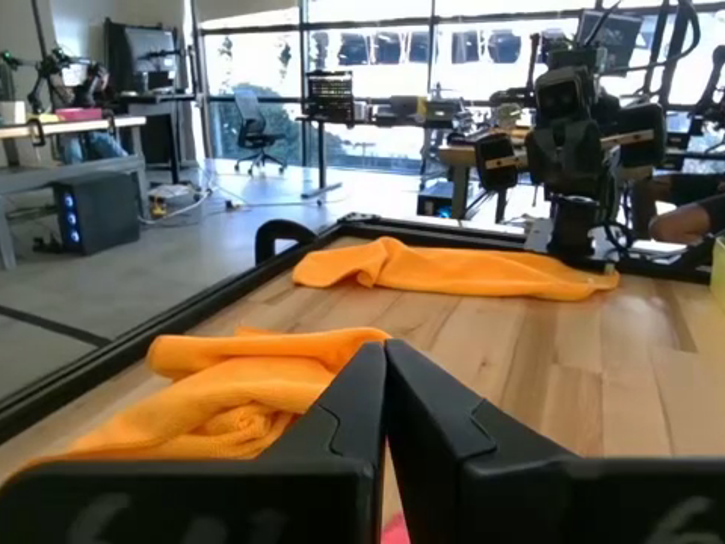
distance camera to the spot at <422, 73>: 4.24 metres
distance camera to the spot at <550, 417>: 0.39 metres
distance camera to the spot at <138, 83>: 3.68 metres
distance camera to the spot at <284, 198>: 4.28 metres
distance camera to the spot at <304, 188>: 4.58 metres
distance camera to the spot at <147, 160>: 4.50 metres
